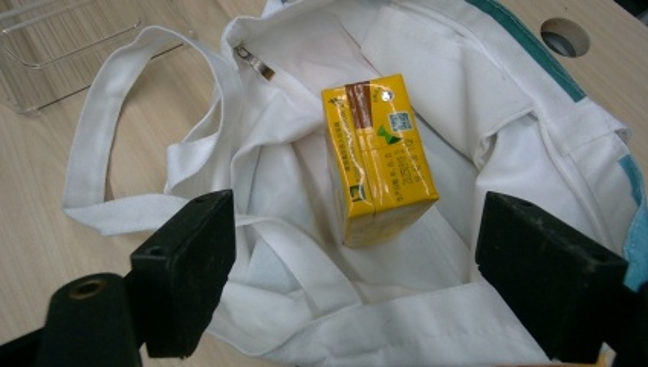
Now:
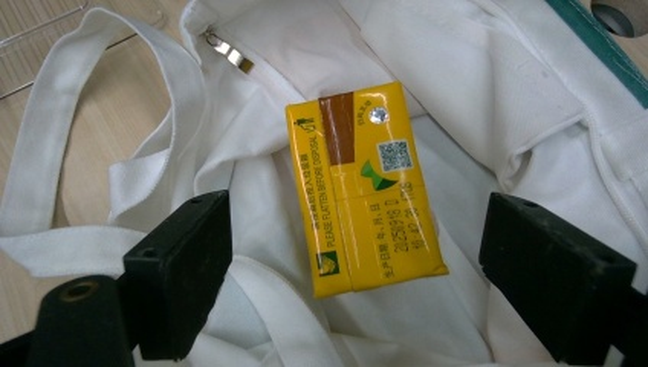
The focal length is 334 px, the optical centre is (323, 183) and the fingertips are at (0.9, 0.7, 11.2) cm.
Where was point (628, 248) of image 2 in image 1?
[570, 204]
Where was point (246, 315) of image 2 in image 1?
[276, 270]
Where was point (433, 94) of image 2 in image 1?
[419, 95]
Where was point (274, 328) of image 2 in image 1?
[300, 276]
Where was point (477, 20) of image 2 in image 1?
[452, 40]
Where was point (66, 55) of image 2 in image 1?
[118, 65]
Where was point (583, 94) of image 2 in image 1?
[532, 92]
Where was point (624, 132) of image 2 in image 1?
[562, 120]
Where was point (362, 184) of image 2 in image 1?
[378, 141]
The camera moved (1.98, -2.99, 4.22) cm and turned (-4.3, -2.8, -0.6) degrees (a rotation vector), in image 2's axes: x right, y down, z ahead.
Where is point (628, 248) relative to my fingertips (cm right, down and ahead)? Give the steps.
In image 1: (570, 204)
Lens distortion: small
With the camera's turn undone = (570, 204) rotated by (4.3, 2.8, 0.6) degrees = (596, 182)
Parallax in y = 182 - 248 = -66 px
Pixels from centre = 182 - 183 = -1 px
Depth = (focal length · move down - pixels from centre · move ahead) / parallax = (334 · (-2.99) - (-1) · 4.22) / (-66) = (-998.66 - (-4.22)) / (-66) = -994.44 / (-66) = 15.1 cm
Right of the camera ≈ 14.0 cm
Down from the camera ≈ 3.0 cm
From the fingertips = (right, down, depth) - fingertips = (14.0, 3.0, 15.1) - (0.9, 0.7, 11.2) = (13.1, 2.3, 3.9) cm
If I closed now, would that point be between the fingertips? no
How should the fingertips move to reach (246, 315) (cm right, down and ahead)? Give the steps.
In image 1: (276, 270)
Lens distortion: small
With the camera's turn undone = (276, 270) rotated by (4.3, 2.8, 0.6) degrees = (292, 243)
Parallax in y = 243 - 315 = -72 px
Pixels from centre = 243 - 183 = 60 px
Depth = (focal length · move down - pixels from centre · move ahead) / parallax = (334 · (-2.99) - 60 · 4.22) / (-72) = (-998.66 - 253.2) / (-72) = -1251.86 / (-72) = 17.4 cm
Right of the camera = (x - centre x) · depth / focal length = (246 - 323) · 17.4 / 334 = -4.0 cm
Down from the camera = (y - centre y) · depth / focal length = (315 - 183) · 17.4 / 334 = 6.9 cm
From the fingertips = (right, down, depth) - fingertips = (-4.0, 6.9, 17.4) - (0.9, 0.7, 11.2) = (-4.9, 6.2, 6.2) cm
If I closed now, would that point be between the fingertips? no
